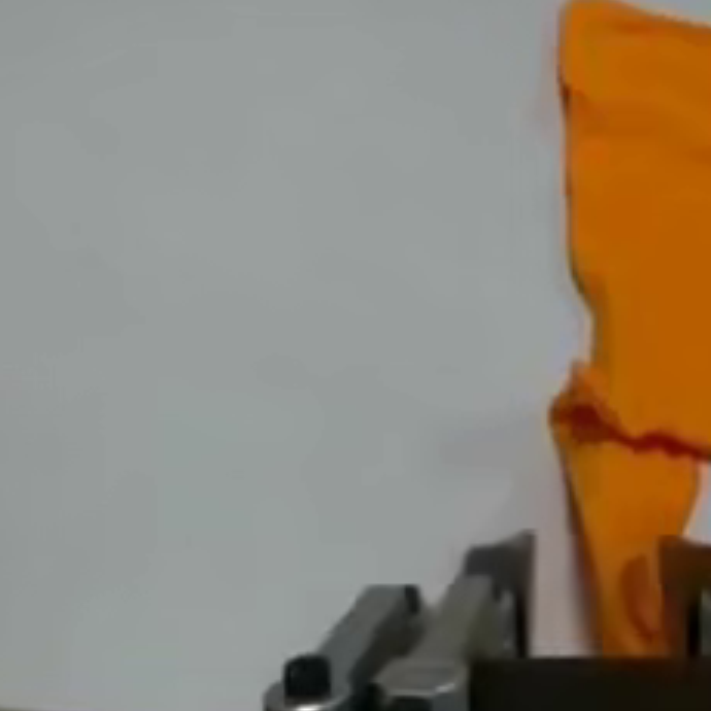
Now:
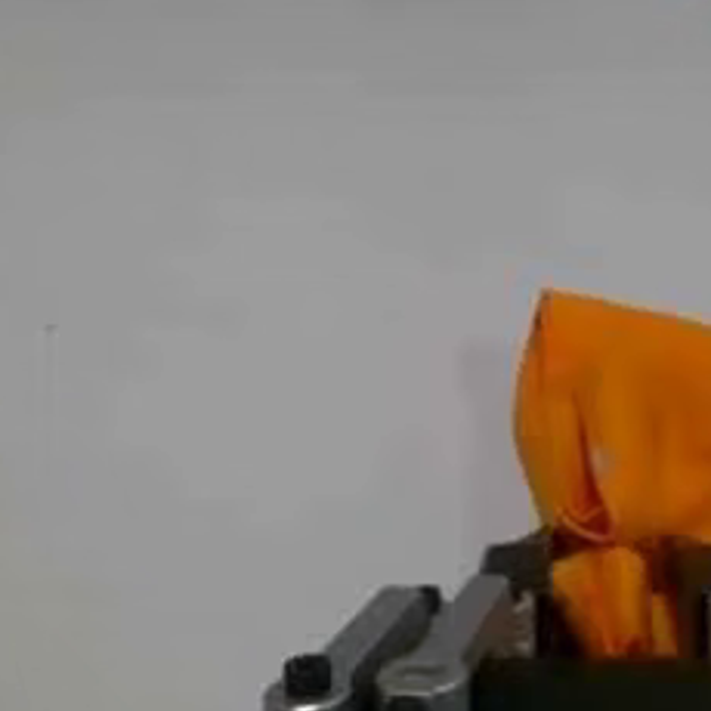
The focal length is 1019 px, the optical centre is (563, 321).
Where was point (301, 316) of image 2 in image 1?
[404, 169]
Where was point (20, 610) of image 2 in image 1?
[216, 376]
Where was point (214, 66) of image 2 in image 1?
out of view
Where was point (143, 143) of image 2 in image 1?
[259, 8]
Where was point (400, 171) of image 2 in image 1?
[479, 48]
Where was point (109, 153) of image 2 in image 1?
[231, 15]
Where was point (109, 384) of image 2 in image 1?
[258, 214]
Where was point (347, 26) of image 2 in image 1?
out of view
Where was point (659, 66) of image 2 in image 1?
out of view
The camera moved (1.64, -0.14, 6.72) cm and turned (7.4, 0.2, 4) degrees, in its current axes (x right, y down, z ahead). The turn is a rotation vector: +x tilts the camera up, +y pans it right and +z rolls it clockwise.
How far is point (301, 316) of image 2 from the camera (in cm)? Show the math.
In image 1: (404, 169)
Lens distortion: small
Corrected for the turn = (404, 169) rotated by (-7.4, -0.2, -4) degrees = (396, 313)
Parallax in x = 396 - 301 = 95 px
Pixels from centre = 396 - 563 = -167 px
Depth = (focal length * move right - pixels from centre * move ahead) / parallax = (1019 * 1.64 - (-167) * 6.72) / 95 = (1671.16 - (-1122.24)) / 95 = 2793.4 / 95 = 29.4 cm
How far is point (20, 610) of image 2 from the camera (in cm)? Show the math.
In image 1: (216, 376)
Lens distortion: small
Corrected for the turn = (216, 376) rotated by (-7.4, -0.2, -4) degrees = (215, 535)
Parallax in x = 215 - 20 = 195 px
Pixels from centre = 215 - 563 = -348 px
Depth = (focal length * move right - pixels from centre * move ahead) / parallax = (1019 * 1.64 - (-348) * 6.72) / 195 = (1671.16 - (-2338.56)) / 195 = 4009.72 / 195 = 20.6 cm
